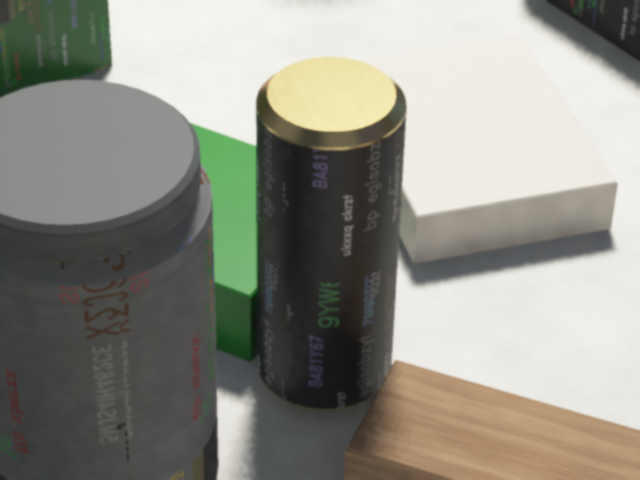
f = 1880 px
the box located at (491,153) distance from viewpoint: 0.808 meters.
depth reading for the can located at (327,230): 0.661 meters.
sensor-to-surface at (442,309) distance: 0.770 meters.
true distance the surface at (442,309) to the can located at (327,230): 0.123 meters.
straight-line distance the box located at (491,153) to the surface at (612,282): 0.077 meters.
